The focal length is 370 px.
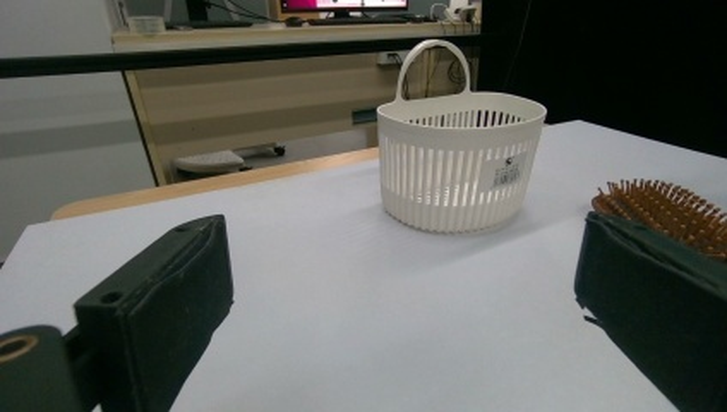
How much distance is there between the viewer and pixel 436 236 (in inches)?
13.41

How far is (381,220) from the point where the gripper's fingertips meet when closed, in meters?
0.252

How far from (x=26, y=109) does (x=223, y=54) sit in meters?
0.631

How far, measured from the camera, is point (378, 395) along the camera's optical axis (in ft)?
0.656

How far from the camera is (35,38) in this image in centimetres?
103.0

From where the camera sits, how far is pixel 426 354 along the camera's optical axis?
0.734 ft

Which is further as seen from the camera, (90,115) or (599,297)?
(90,115)

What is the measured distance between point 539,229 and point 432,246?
0.107 metres

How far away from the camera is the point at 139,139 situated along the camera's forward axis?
1.273m

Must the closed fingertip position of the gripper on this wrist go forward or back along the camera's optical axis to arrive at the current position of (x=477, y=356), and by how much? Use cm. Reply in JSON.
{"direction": "forward", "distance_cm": 10.8}

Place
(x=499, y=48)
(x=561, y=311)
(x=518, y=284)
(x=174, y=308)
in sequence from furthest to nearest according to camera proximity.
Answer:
(x=499, y=48) > (x=518, y=284) > (x=561, y=311) > (x=174, y=308)

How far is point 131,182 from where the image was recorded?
1.315 metres

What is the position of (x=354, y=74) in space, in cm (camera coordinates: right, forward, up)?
(-4.2, 155.8, 54.9)

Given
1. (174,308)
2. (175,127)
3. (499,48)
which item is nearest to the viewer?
(174,308)

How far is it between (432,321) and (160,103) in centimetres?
133.7

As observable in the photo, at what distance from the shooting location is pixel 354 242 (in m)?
0.331

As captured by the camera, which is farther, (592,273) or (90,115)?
(90,115)

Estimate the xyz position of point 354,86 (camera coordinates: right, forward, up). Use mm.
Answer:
(-43, 1582, 507)

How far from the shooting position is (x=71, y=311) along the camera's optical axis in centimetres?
25.9

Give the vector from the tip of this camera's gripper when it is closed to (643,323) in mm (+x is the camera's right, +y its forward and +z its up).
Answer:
(43, -44, -15)

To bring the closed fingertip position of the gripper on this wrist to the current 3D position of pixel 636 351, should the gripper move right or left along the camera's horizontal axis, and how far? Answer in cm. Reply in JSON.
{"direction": "right", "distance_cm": 4.4}

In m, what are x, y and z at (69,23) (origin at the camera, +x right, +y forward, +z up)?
(-0.838, 1.051, 0.520)

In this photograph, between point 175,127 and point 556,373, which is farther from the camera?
point 175,127

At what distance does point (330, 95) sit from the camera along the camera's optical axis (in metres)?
1.551

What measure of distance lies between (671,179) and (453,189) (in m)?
0.311

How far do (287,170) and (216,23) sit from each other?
4.177 feet

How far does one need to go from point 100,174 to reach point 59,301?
120.9cm
